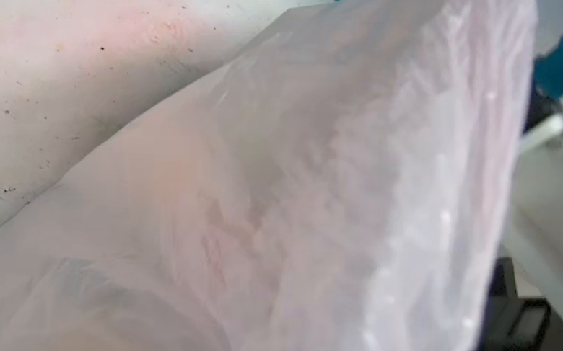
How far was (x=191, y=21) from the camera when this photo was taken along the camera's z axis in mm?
439

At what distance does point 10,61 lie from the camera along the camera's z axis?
343mm

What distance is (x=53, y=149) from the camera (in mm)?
320

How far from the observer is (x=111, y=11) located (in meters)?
0.409

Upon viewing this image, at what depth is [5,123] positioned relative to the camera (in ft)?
1.037

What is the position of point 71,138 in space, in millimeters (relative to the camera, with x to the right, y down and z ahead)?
(-153, -25, 331)

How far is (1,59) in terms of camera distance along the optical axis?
341 millimetres

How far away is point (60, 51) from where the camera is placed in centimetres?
36.6

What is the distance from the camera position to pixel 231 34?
449 millimetres

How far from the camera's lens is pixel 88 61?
372mm
